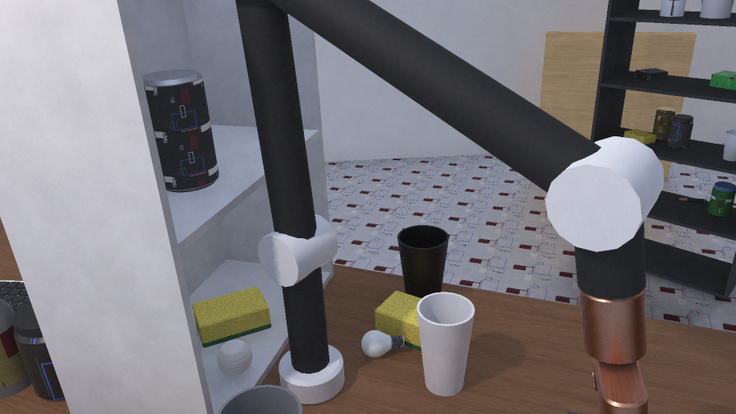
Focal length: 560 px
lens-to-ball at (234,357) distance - 66.7 centimeters
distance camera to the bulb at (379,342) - 70.6 centimeters
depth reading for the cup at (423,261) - 77.9 centimeters
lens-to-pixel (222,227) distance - 92.6 centimeters
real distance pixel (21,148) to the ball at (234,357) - 32.5 centimeters
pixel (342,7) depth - 43.3 centimeters
